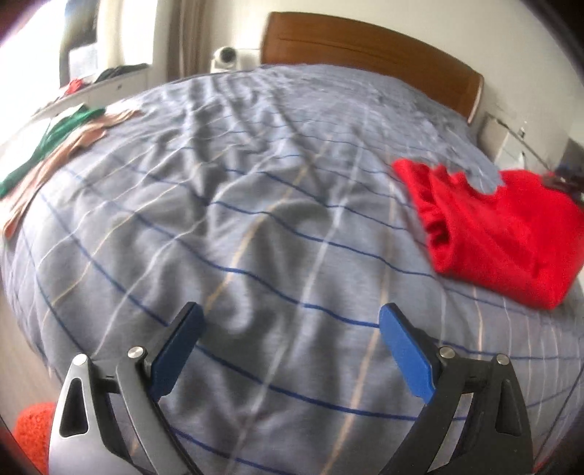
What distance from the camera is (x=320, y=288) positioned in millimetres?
135

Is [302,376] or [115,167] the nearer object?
[302,376]

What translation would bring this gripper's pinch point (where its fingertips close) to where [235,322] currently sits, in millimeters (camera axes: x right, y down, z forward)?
(-29, 8, -18)

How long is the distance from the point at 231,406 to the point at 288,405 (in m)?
0.028

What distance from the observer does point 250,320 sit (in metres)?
0.115

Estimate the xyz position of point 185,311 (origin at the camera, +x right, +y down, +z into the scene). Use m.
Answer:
(-0.049, 0.033, 0.095)

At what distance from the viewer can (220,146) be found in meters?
0.243

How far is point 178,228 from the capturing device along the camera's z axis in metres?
0.149

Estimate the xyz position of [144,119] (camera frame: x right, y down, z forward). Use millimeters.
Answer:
(-271, -229, 310)

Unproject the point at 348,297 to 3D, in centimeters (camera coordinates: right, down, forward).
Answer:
(3.6, 3.4, 13.3)

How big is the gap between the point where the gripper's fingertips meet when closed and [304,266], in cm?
2.5

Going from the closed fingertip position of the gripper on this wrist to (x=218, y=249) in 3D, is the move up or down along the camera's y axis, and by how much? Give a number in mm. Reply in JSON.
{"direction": "up", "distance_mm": 30}

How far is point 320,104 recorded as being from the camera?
515mm

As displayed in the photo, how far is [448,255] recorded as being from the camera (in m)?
0.151

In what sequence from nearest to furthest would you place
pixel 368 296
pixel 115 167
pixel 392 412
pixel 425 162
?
pixel 392 412 → pixel 368 296 → pixel 115 167 → pixel 425 162

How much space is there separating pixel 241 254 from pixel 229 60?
2.187 metres

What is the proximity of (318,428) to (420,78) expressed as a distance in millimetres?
1919

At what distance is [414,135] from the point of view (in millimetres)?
503

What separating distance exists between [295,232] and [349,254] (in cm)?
4.2

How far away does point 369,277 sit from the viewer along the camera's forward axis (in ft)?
0.470

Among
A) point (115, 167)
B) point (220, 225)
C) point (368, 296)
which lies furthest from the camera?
point (115, 167)

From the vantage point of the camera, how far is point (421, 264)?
0.156 metres

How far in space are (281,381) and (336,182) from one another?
0.187 m

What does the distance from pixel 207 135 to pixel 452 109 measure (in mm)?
1732

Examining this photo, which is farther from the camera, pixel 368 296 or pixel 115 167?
pixel 115 167

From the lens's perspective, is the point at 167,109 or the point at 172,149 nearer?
the point at 172,149

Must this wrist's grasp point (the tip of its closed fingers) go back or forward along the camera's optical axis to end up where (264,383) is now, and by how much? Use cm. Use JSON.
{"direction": "back", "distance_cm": 3.5}
